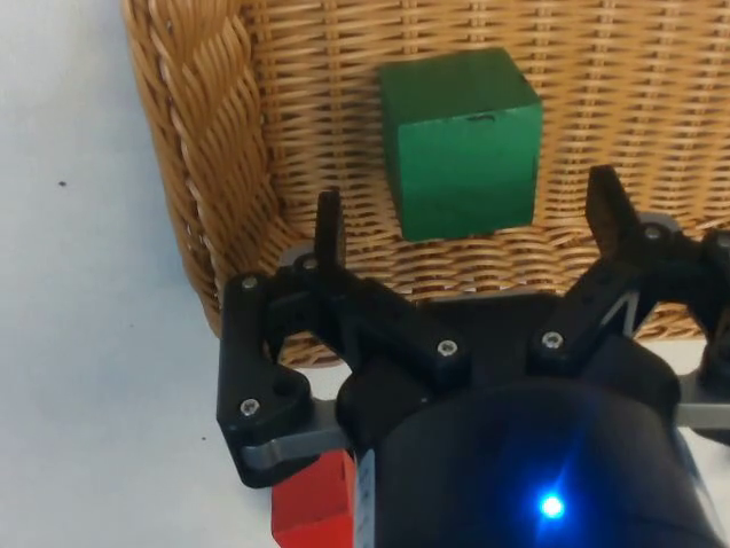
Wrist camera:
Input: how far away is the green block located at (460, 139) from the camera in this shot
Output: About 235 millimeters.
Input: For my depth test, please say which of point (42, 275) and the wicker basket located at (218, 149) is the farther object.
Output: That's point (42, 275).
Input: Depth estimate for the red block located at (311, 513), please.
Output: About 412 millimeters from the camera.
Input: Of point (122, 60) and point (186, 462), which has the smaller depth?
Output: Point (122, 60) is closer to the camera.
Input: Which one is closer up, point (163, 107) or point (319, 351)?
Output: Should be point (163, 107).
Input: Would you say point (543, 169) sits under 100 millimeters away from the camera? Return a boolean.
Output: False
